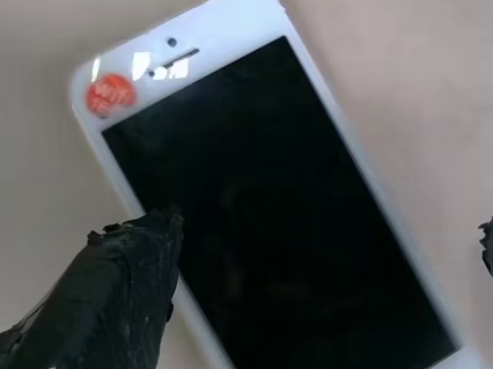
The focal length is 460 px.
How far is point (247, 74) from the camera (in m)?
0.11
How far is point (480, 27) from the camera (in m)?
0.12
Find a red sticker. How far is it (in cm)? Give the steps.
Position in the image: (112, 91)
Endpoints: (87, 104), (131, 84)
Size in the image = √((131 - 87)² + (104 - 84)²) = 48 px
Real size ≈ 1.2 cm
Depth = focal length · real size / size in the image = 460 · 1.2 / 48 = 11.5 cm
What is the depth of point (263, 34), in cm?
11.6
